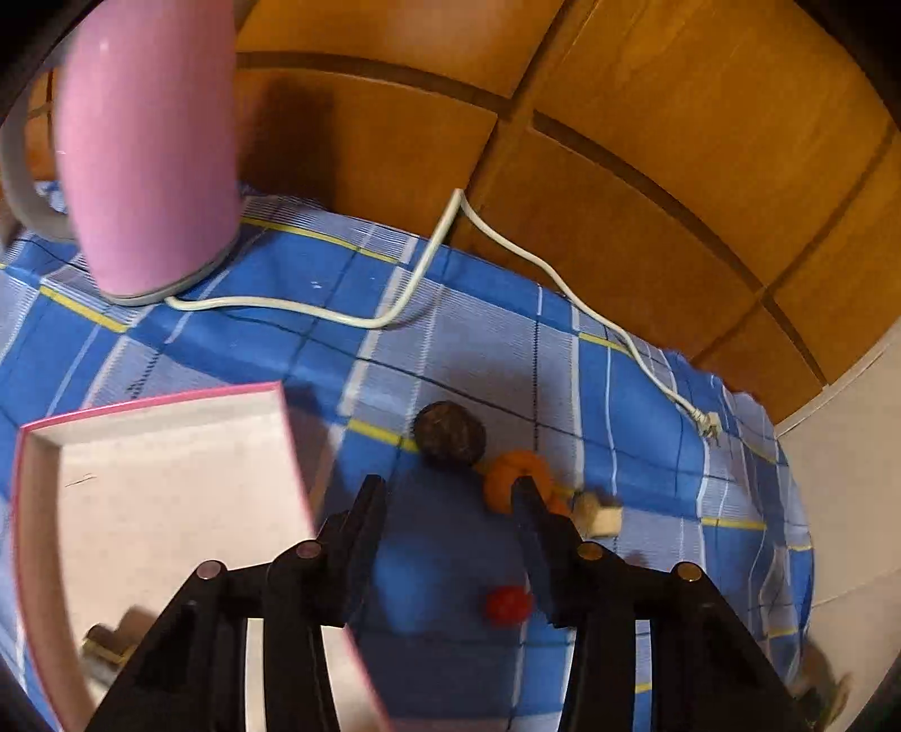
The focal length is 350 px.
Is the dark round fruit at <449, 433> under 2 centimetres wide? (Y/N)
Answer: N
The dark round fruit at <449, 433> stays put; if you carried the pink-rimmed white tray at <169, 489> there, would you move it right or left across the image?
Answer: right
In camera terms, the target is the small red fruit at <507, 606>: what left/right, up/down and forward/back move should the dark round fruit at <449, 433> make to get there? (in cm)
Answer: 3.1 to the right, 9.0 down, 4.0 back
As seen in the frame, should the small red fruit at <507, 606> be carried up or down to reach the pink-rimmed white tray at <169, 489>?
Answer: up
